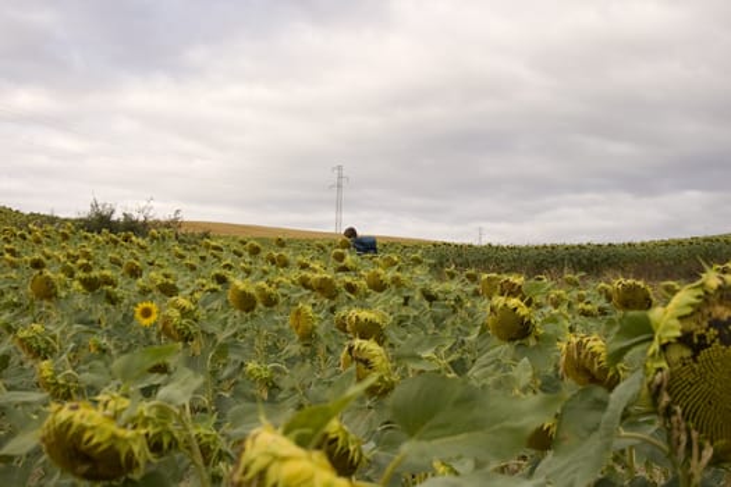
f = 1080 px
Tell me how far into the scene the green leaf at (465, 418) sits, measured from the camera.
154 cm.
